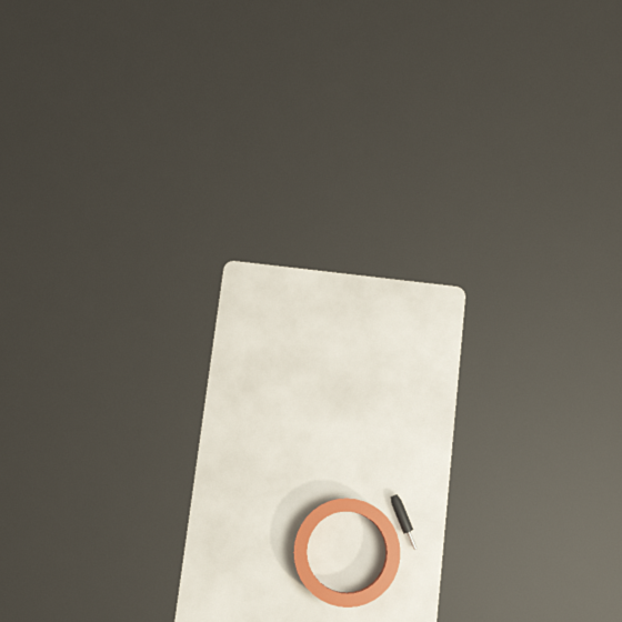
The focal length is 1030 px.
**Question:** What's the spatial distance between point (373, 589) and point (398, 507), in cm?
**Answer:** ~8.1 cm

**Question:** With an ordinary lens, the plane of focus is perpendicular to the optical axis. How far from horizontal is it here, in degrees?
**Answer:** ~12 deg

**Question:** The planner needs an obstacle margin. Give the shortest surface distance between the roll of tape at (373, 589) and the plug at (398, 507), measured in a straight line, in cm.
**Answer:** ~0.7 cm

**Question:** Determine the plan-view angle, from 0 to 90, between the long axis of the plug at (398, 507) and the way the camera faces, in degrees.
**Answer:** ~23 deg

